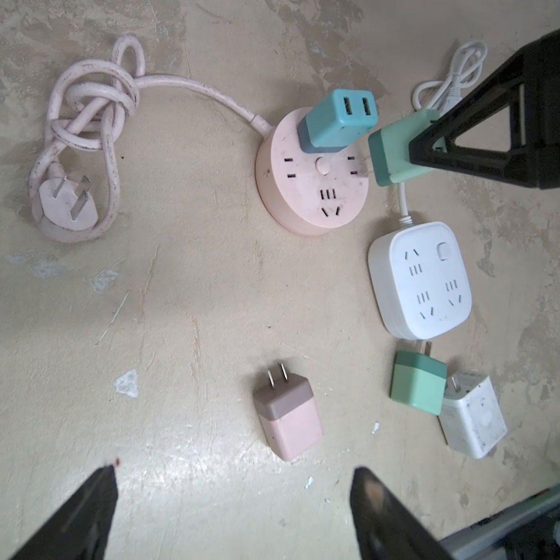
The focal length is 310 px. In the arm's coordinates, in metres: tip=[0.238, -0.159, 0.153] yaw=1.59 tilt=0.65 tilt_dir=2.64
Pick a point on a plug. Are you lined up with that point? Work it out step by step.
Plug: pixel (343, 117)
Spot straight below the gripper: (160, 362)
Gap right in the picture ≈ 0.114 m
Gap up in the picture ≈ 0.162 m
Picture right, in the arm's axes = (cos(yaw), sin(yaw)) = (cos(1.59), sin(1.59)) = (-0.019, 1.000)
Picture up, in the arm's axes = (-sin(yaw), cos(yaw)) = (-1.000, -0.019)
Move = gap right × picture right + gap up × picture up = 0.114 × (-0.019, 1.000) + 0.162 × (-1.000, -0.019) = (-0.164, 0.111) m
New position = tip + move = (0.238, -0.159) + (-0.164, 0.111) = (0.074, -0.048) m
Length of the move = √((-0.164)² + 0.111²) = 0.198 m
Lined up (within 0.02 m)? 0.198 ≥ 0.02, so no
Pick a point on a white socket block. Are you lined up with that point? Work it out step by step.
White socket block: pixel (471, 418)
Spot straight below the gripper: (160, 362)
Gap right in the picture ≈ 0.281 m
Gap up in the picture ≈ -0.061 m
Picture right, in the arm's axes = (cos(yaw), sin(yaw)) = (cos(1.59), sin(1.59)) = (-0.019, 1.000)
Picture up, in the arm's axes = (-sin(yaw), cos(yaw)) = (-1.000, -0.019)
Move = gap right × picture right + gap up × picture up = 0.281 × (-0.019, 1.000) + (-0.061) × (-1.000, -0.019) = (0.056, 0.282) m
New position = tip + move = (0.238, -0.159) + (0.056, 0.282) = (0.294, 0.123) m
Length of the move = √(0.056² + 0.282²) = 0.288 m
Lined up (within 0.02 m)? 0.288 ≥ 0.02, so no
